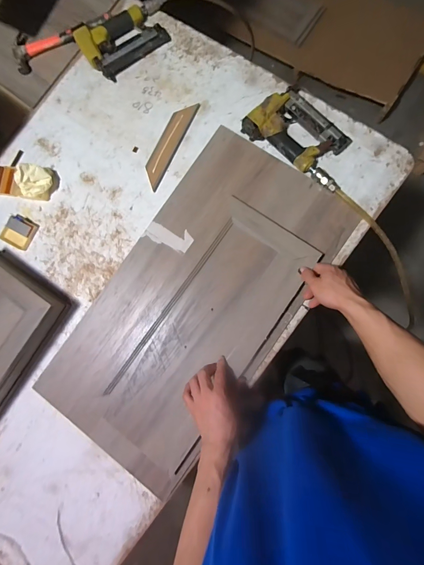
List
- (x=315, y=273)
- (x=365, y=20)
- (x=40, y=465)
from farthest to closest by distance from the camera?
(x=365, y=20)
(x=40, y=465)
(x=315, y=273)

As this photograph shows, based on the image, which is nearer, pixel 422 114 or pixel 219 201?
pixel 219 201

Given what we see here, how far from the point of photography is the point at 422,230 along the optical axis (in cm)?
136.1

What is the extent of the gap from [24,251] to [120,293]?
0.853 ft

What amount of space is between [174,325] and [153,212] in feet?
0.846

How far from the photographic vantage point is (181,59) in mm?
680

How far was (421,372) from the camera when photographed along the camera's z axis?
0.357 meters

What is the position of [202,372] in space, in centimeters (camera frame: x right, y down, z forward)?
(-1.7, 16.9, 53.2)

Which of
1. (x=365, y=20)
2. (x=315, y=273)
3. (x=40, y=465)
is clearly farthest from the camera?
(x=365, y=20)

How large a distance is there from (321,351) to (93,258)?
1036 millimetres

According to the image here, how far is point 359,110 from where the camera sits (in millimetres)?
1413

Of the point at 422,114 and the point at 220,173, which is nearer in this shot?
the point at 220,173

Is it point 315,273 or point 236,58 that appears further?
point 236,58

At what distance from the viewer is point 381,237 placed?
58.9 centimetres

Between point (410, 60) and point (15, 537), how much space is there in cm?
212.3

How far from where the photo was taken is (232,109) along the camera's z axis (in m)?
0.651

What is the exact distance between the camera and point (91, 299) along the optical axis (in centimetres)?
63.9

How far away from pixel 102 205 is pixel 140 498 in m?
0.636

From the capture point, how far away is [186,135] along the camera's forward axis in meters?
0.656

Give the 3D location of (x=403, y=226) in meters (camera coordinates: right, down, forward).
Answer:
(0.935, -0.275, 1.389)

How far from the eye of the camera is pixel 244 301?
0.590m

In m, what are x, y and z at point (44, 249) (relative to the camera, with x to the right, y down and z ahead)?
(-0.393, -0.078, 0.668)

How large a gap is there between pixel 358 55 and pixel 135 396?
1708 millimetres
